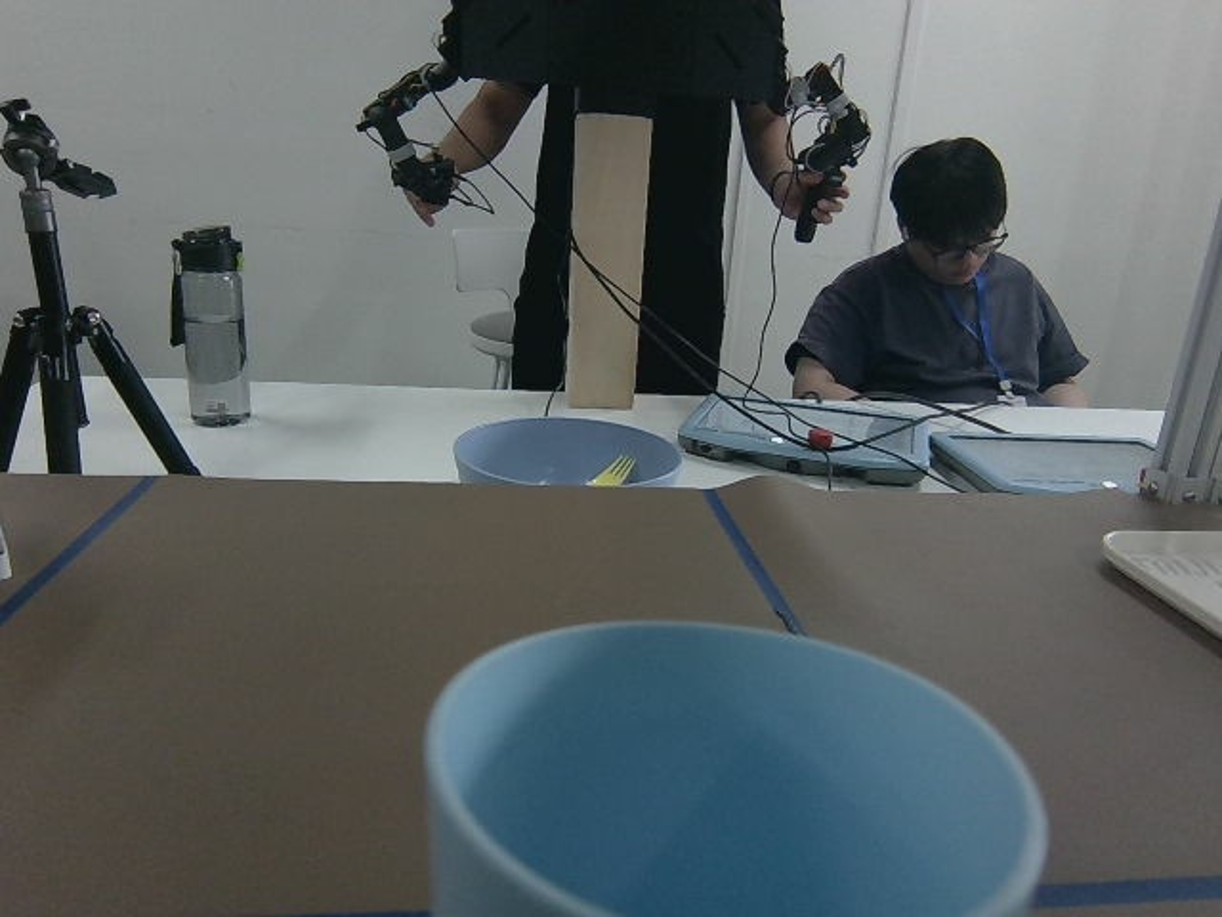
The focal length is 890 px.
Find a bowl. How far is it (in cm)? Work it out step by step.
Location: (527, 449)
Endpoints: (455, 449), (680, 453)
Span in pixels = √((680 − 455)² + (453 − 449)²) = 225 px
True span ≈ 19.5 cm
Depth = focal length × true span ÷ span in pixels = 890 × 19.5 ÷ 225 = 77.1 cm
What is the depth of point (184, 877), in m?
0.29
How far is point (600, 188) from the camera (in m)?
1.15
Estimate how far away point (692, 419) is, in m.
1.12
